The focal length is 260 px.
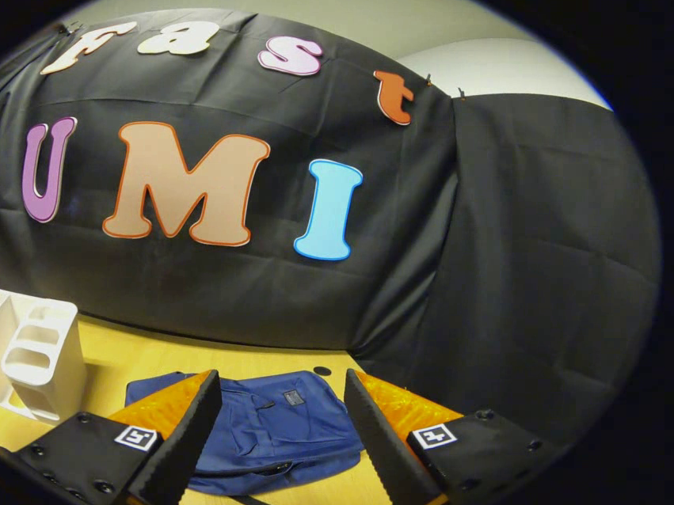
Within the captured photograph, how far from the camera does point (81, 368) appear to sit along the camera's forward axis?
0.243 metres

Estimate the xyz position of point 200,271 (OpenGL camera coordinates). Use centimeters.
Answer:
(-32.9, -5.2, -55.3)

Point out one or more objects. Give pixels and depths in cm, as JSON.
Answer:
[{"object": "yellow desk", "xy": [134, 354], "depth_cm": 40.3}]

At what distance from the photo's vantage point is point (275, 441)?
0.279 m

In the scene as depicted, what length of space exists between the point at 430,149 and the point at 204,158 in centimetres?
74.8

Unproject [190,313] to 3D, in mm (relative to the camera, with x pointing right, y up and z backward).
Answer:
(-375, -178, -561)

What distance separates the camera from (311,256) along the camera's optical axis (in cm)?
68.1

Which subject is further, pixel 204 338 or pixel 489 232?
pixel 489 232

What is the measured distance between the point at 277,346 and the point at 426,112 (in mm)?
1076

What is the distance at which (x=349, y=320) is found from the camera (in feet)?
2.597

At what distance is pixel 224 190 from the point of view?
1.738 feet

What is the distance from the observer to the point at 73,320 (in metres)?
0.233

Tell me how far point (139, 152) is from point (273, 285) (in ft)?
1.678

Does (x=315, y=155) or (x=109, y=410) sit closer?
(x=109, y=410)

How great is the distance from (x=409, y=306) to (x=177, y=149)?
2.930 feet

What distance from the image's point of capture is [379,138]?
28.36 inches

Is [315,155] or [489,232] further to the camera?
[489,232]

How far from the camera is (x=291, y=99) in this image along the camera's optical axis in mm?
554
